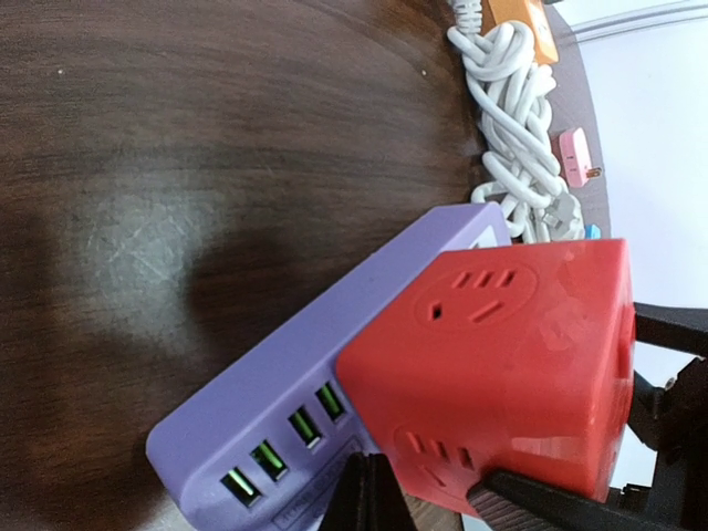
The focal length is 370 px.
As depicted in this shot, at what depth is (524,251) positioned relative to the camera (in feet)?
0.315

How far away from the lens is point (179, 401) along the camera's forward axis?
92 millimetres

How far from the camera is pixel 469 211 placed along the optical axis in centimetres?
14.7

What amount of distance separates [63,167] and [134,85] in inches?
1.19

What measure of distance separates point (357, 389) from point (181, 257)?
5.9cm

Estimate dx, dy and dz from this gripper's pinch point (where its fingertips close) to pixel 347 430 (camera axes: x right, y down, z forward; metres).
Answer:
(-0.005, -0.011, 0.001)

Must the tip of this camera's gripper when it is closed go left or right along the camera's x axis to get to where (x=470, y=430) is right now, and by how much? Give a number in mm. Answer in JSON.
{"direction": "right", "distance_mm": 21}

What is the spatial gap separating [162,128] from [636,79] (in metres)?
0.719

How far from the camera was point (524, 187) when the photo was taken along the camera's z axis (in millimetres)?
179

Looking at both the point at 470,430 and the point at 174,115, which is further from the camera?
the point at 174,115

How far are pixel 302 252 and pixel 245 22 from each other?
3.30 inches

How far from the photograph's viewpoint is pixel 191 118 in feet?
0.309

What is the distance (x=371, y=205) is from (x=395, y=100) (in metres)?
0.053

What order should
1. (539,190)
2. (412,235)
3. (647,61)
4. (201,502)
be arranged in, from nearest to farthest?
1. (201,502)
2. (412,235)
3. (539,190)
4. (647,61)

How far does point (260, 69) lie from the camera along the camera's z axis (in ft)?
0.356

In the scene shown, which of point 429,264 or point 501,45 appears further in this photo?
point 501,45

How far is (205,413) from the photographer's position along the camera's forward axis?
86mm

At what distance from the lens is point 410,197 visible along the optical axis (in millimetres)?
159

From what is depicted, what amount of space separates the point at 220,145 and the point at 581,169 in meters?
0.347

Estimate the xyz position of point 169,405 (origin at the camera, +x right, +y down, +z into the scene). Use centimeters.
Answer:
(-5.4, 3.6, 9.0)

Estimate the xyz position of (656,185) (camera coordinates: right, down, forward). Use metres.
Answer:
(0.496, -0.154, 0.483)

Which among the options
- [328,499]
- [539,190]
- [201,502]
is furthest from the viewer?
[539,190]

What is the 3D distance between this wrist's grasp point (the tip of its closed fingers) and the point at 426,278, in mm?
58

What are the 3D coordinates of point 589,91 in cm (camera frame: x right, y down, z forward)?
(36.8, -30.1, 47.9)

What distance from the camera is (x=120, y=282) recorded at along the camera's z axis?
82 millimetres

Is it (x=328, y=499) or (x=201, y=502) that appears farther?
(x=328, y=499)

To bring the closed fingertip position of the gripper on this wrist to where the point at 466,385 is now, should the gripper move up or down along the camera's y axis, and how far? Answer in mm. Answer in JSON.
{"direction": "up", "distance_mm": 32}
